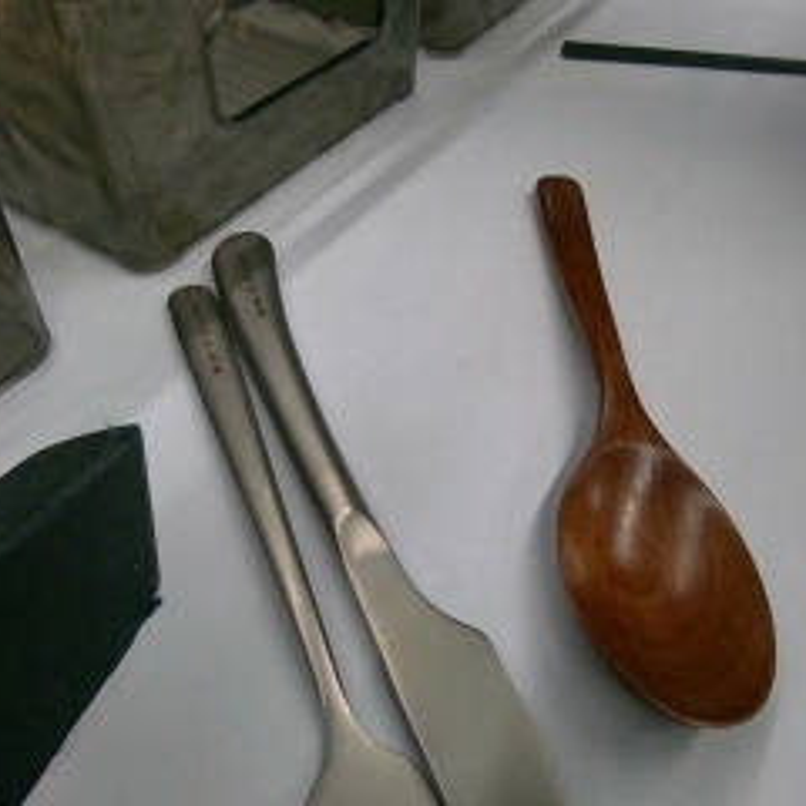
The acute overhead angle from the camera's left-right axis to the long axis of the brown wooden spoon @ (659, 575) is 85 degrees.
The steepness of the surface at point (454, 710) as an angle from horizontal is 2 degrees.
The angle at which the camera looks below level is 49 degrees.
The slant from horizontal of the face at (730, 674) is 5 degrees.
